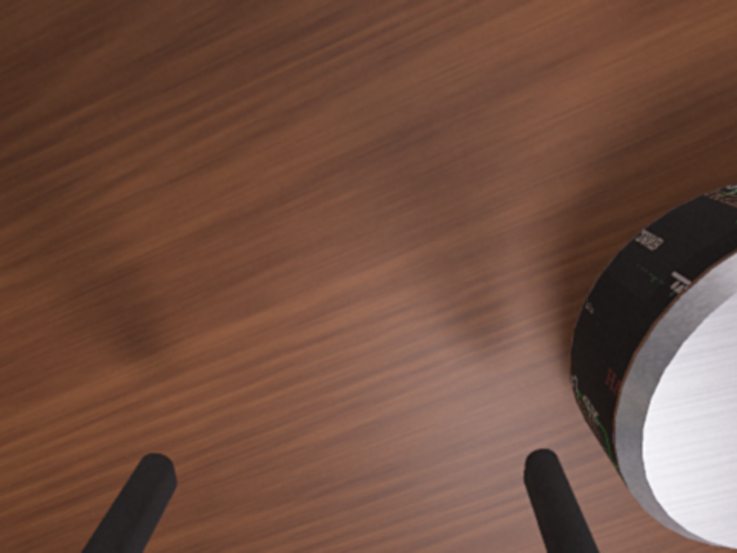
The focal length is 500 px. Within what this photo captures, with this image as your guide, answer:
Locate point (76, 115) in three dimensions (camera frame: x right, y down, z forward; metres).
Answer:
(-0.063, -0.035, 0.112)

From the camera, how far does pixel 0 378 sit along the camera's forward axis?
0.137m

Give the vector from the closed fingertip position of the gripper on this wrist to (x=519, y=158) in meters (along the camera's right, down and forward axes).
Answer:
(0.039, -0.072, -0.001)

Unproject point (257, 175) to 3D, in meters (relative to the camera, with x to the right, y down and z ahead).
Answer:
(-0.025, -0.023, 0.117)

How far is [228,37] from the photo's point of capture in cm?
10.6

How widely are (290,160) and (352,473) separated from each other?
9.1 centimetres

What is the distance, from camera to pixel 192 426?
14.2cm

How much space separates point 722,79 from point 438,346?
0.090 m

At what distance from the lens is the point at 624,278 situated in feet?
0.365

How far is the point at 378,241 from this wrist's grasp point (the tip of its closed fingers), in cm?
5.4

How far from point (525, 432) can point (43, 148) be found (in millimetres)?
141

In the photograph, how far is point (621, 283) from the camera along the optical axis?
11.1 centimetres

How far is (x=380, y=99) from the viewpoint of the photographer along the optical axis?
11.0cm

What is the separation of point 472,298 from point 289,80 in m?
0.067

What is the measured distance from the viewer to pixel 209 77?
0.109 m

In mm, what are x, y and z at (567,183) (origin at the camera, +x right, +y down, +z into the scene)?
(47, -22, 117)

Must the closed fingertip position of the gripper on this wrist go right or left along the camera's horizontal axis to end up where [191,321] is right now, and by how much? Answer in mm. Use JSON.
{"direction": "left", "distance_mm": 41}

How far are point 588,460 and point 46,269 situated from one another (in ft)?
0.508

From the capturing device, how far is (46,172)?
117 mm

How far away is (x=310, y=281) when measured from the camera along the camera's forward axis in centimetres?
12.6

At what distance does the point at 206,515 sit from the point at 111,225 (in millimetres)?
91
